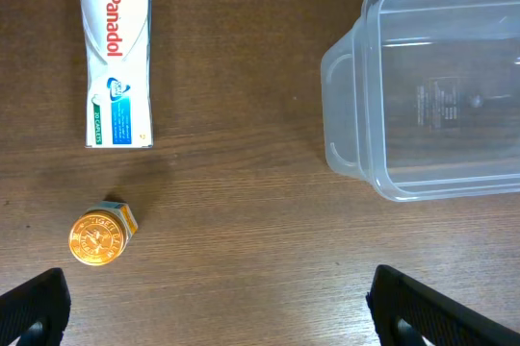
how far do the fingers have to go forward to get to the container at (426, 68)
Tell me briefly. The container at (426, 68): 23.1 cm.
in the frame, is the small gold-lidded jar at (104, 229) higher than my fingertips Yes.
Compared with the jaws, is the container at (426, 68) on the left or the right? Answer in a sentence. It's right for the container at (426, 68).
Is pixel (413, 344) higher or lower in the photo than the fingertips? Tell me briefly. In the photo, pixel (413, 344) appears lower than the fingertips.
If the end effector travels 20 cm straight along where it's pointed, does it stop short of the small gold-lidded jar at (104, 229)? no
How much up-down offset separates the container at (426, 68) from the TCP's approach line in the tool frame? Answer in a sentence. I'd say 3.3 cm up.
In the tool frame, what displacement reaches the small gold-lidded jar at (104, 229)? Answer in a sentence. It's 8.3 cm left, 6.0 cm down and 11.0 cm forward.
